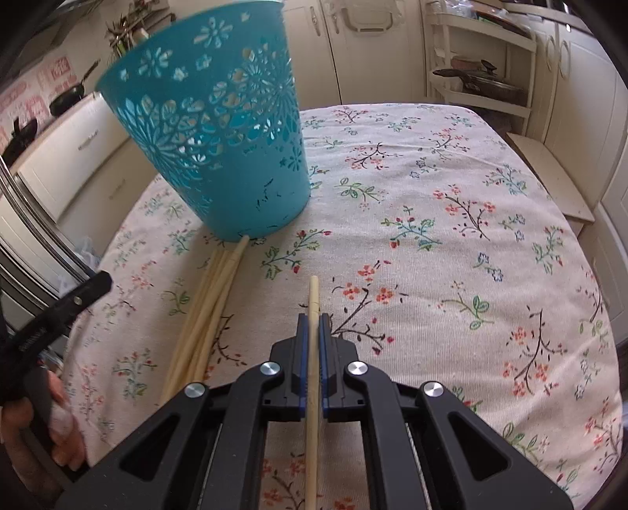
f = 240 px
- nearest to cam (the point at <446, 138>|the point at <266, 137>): the point at <266, 137>
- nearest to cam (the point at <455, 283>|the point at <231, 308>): the point at <455, 283>
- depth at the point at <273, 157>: 14.0 cm
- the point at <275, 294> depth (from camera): 15.3 cm
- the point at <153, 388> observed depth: 12.4 cm
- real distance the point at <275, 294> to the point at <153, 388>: 11.5 cm
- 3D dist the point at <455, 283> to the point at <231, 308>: 14.5 cm
